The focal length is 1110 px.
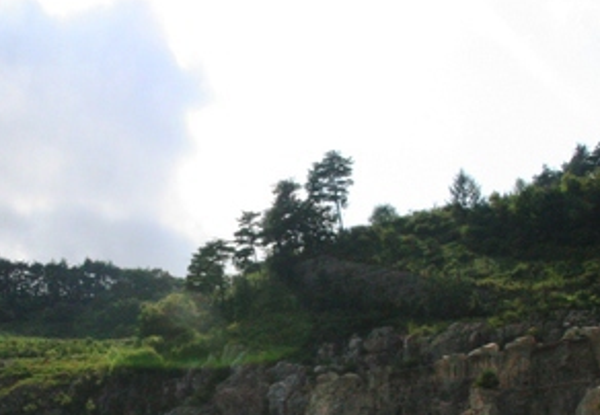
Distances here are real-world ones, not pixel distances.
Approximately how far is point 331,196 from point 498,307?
1732cm

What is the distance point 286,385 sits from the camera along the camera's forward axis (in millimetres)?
47332

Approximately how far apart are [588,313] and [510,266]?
1384 cm

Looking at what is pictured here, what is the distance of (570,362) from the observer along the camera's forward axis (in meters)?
42.4

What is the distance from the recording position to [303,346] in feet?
168

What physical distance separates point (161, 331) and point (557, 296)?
19872 millimetres

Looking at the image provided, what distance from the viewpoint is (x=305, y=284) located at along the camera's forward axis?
60005mm

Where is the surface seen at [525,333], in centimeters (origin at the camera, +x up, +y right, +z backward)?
(-518, 913, -4556)

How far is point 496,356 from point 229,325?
1771cm

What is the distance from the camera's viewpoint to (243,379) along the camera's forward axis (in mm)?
49083

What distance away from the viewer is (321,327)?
52.9m

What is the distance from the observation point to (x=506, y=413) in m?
40.9

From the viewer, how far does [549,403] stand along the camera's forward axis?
4105 centimetres

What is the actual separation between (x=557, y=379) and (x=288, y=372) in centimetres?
1199

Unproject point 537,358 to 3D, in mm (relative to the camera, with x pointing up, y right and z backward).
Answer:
(-5802, 9039, -42710)

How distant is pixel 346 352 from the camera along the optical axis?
162 ft

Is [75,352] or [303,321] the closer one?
[303,321]

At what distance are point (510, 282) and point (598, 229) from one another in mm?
10748

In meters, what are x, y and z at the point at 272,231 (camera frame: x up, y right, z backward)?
(-1.37, -1.59, -62.81)
